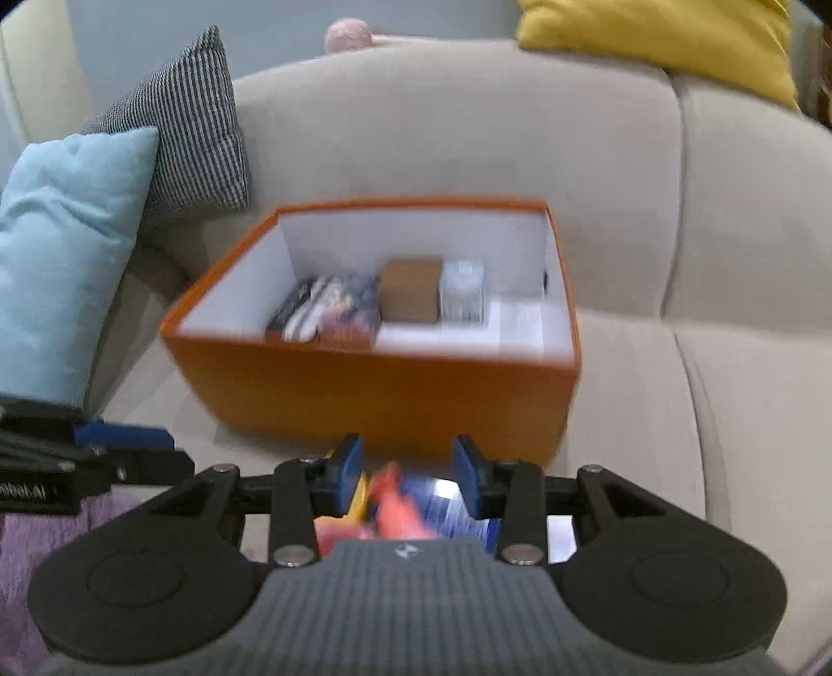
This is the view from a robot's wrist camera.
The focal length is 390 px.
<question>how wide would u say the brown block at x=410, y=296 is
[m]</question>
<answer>0.059 m</answer>
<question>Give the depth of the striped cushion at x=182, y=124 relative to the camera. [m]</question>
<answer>0.356 m</answer>
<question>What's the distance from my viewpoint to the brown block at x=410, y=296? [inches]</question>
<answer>15.1 in</answer>
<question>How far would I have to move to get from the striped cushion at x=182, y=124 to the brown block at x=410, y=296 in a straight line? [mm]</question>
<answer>365 mm</answer>
